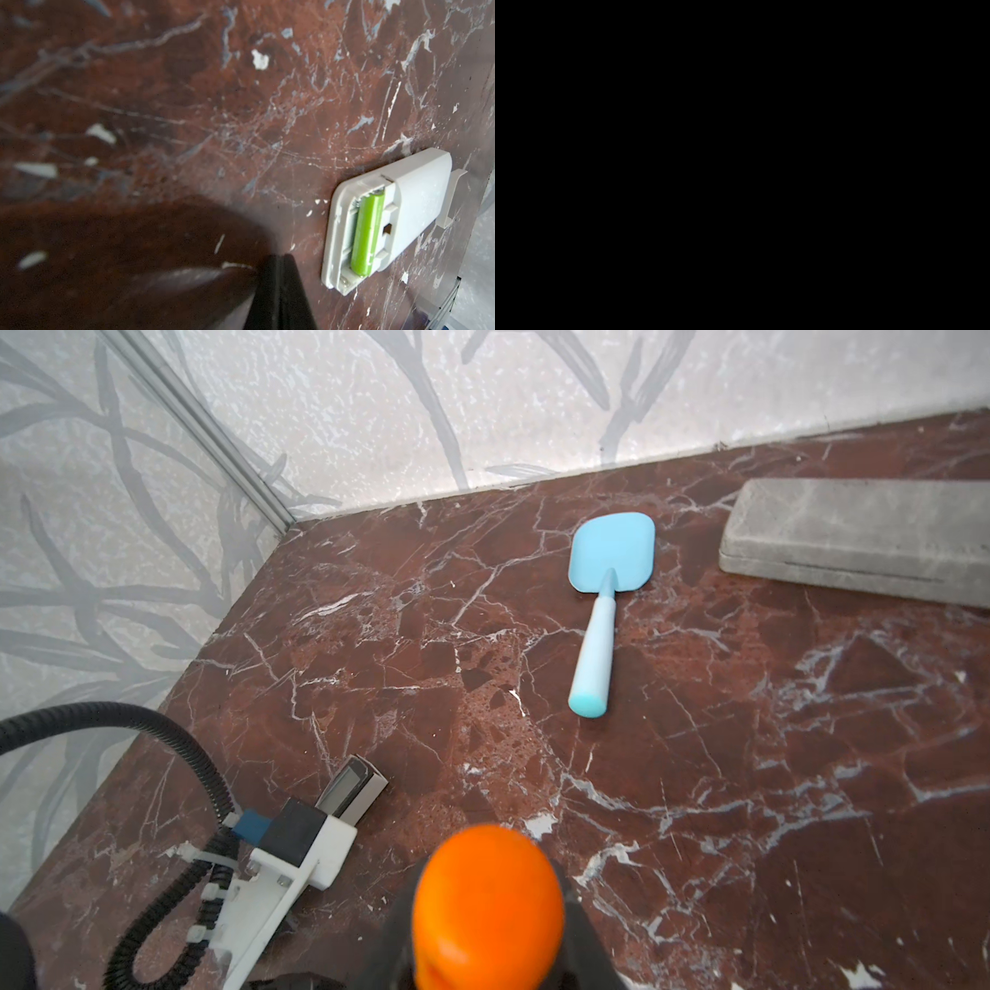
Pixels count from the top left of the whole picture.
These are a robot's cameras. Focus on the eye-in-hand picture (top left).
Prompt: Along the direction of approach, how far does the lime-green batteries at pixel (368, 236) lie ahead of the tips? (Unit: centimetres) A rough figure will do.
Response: About 2 centimetres

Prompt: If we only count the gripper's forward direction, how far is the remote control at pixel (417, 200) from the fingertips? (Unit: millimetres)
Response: About 50 millimetres

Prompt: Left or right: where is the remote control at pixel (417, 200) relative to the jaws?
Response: Right

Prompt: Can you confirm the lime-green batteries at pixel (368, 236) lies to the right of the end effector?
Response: Yes

